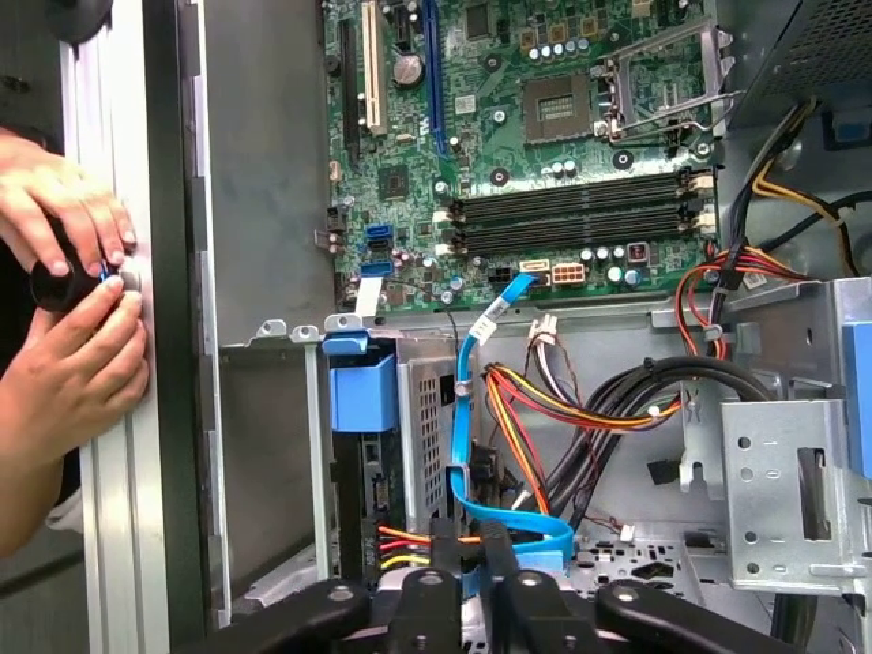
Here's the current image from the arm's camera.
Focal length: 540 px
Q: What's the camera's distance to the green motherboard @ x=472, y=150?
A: 35.4cm
